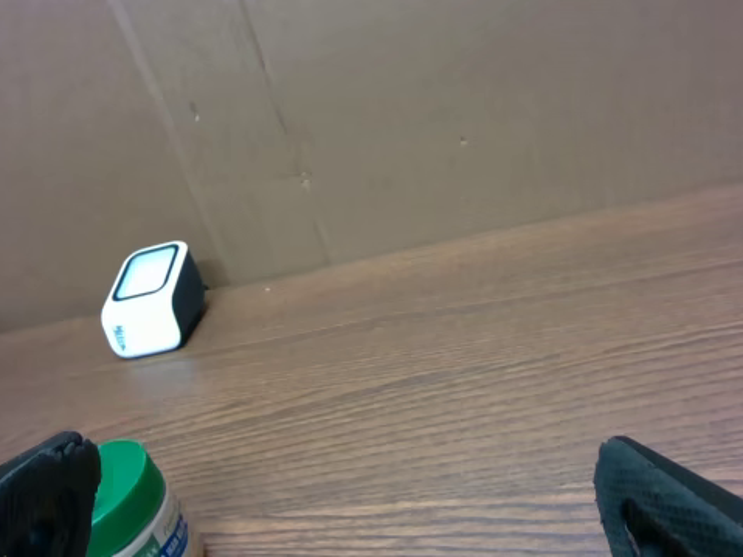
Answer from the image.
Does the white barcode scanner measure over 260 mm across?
No.
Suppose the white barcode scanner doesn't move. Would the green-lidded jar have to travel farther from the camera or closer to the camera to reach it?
Farther.
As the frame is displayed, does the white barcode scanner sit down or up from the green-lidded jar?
Up.
